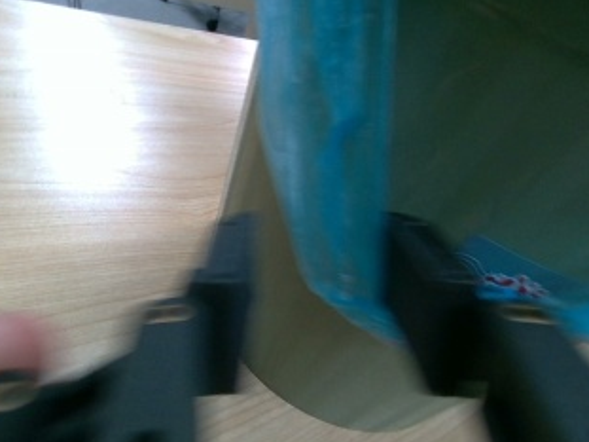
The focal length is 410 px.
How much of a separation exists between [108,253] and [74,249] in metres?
0.016

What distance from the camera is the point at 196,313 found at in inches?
2.68

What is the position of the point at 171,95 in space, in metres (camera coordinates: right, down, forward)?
(-0.104, -0.105, 0.342)

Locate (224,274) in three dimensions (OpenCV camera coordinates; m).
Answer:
(-0.013, 0.010, 0.075)

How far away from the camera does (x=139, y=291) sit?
0.655 feet

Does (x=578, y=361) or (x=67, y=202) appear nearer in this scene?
(x=578, y=361)

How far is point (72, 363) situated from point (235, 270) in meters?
0.128

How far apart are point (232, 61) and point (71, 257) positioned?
1.026 ft

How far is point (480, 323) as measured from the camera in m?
0.071

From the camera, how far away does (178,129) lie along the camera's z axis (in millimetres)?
311

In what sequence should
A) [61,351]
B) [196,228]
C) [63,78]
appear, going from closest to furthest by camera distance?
[61,351] → [196,228] → [63,78]

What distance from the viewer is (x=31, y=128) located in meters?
0.251

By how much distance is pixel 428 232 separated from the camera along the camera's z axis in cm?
9.3

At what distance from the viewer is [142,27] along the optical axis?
42.0 cm

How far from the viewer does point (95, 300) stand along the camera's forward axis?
188 millimetres

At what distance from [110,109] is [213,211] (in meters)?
0.118

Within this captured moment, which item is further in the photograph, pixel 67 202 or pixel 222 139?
pixel 222 139

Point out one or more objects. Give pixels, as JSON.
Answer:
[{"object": "bag", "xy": [328, 167]}, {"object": "bin wall", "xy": [536, 118]}]
